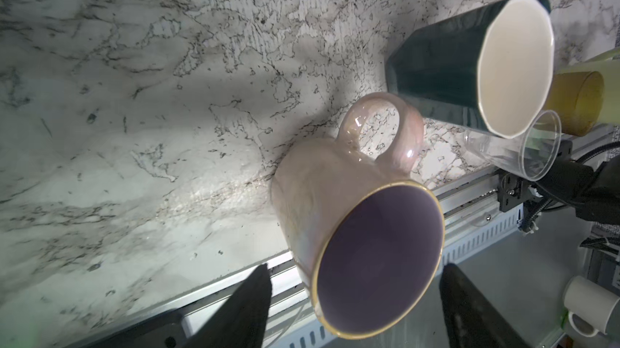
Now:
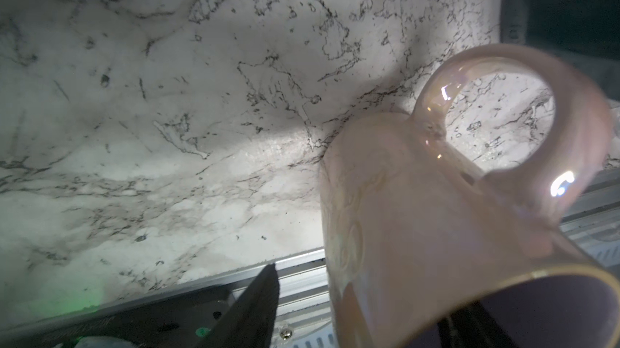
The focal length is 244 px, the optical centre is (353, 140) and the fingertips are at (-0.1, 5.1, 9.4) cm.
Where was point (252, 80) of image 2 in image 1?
[219, 117]
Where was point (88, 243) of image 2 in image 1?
[32, 280]
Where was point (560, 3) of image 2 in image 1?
[417, 71]
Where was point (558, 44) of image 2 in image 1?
[418, 94]
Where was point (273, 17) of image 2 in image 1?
[238, 74]
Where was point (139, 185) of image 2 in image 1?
[104, 210]
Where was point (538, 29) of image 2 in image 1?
[405, 85]
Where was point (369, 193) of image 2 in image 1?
[313, 176]
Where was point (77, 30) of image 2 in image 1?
[75, 79]
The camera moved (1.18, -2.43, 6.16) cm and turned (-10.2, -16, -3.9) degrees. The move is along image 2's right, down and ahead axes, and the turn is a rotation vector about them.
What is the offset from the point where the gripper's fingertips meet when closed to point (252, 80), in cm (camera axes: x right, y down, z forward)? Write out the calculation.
Match in image 1: (219, 117)
Lens distortion: small
Corrected for the turn = (219, 117) rotated by (10.2, 16, 3.9) degrees = (298, 70)
Parallax in x = 298 - 252 = 46 px
Pixels from centre = 298 - 353 = -55 px
Depth = (focal length * move right - pixels from centre * move ahead) / parallax = (244 * 1.18 - (-55) * 6.16) / 46 = (287.92 - (-338.8)) / 46 = 626.72 / 46 = 13.6 cm
Right of the camera ~ -5.7 cm
Down from the camera ~ -3.1 cm
From the fingertips = (right, down, depth) - fingertips = (-5.7, -3.1, 13.6) - (-0.1, 5.1, 9.4) = (-5.6, -8.2, 4.2) cm
Between the fingers? no
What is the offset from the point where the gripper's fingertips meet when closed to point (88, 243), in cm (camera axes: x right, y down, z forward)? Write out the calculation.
Match in image 1: (32, 280)
Lens distortion: small
Corrected for the turn = (32, 280) rotated by (10.2, 16, 3.9) degrees = (178, 188)
Parallax in x = 178 - 88 = 90 px
Pixels from centre = 178 - 353 = -175 px
Depth = (focal length * move right - pixels from centre * move ahead) / parallax = (244 * 1.18 - (-175) * 6.16) / 90 = (287.92 - (-1078)) / 90 = 1365.92 / 90 = 15.2 cm
Right of the camera ~ -16.6 cm
Down from the camera ~ 6.0 cm
From the fingertips = (right, down, depth) - fingertips = (-16.6, 6.0, 15.2) - (-0.1, 5.1, 9.4) = (-16.5, 0.9, 5.8) cm
Between the fingers? no
